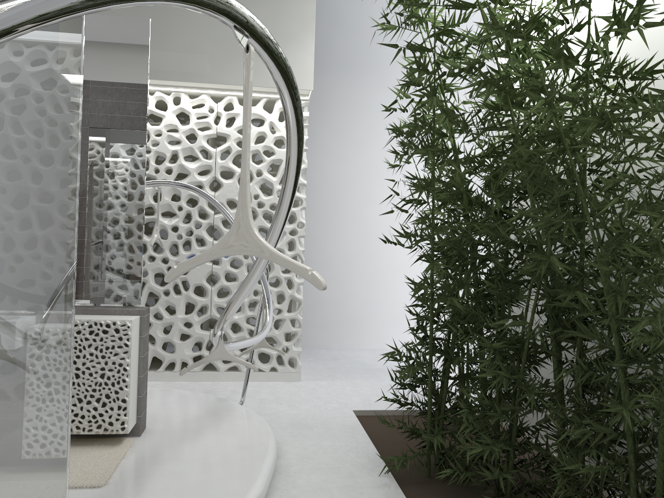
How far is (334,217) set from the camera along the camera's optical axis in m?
8.70

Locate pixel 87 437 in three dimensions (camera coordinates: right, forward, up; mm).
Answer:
(-1606, 3783, -1239)

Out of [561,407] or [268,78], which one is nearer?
[561,407]

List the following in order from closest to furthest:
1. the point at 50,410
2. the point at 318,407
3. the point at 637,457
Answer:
the point at 50,410, the point at 637,457, the point at 318,407

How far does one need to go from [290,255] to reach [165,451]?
3.07 m

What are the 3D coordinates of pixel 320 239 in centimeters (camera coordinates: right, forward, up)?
(-17, 867, 14)

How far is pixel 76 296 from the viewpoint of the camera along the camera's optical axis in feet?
12.8

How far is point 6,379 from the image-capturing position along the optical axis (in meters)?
1.72

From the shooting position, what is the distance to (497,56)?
3128mm

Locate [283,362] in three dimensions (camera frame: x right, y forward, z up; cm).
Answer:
(-59, 692, -136)

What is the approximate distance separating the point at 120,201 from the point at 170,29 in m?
2.65

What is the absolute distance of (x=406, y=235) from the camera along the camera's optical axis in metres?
3.44

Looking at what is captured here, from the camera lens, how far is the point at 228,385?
605 centimetres

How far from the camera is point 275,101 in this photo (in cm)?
646

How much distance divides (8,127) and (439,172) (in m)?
2.32

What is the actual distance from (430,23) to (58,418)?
27.2 ft

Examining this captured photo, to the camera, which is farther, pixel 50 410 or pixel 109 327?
pixel 109 327

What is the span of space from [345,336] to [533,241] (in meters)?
5.80

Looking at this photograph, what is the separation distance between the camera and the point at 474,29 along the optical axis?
9009 mm

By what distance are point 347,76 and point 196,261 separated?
786cm

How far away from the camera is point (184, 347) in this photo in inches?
243

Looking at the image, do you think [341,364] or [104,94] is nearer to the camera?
[104,94]

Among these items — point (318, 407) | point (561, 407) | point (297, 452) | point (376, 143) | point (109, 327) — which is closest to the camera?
point (561, 407)
